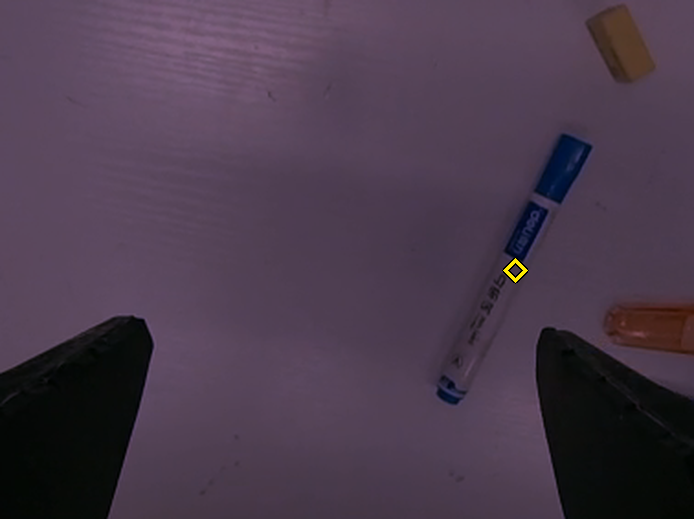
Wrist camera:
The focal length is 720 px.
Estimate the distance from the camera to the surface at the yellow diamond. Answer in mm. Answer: 345 mm
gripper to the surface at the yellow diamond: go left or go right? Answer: right
